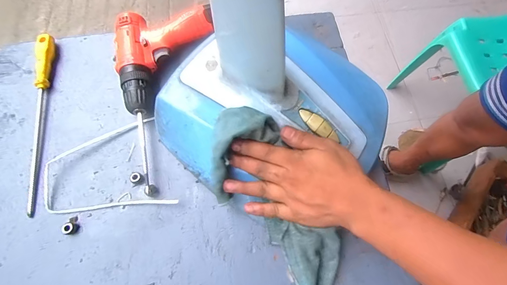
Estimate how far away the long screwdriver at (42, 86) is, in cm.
43.6
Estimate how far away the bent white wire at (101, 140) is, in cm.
41.4
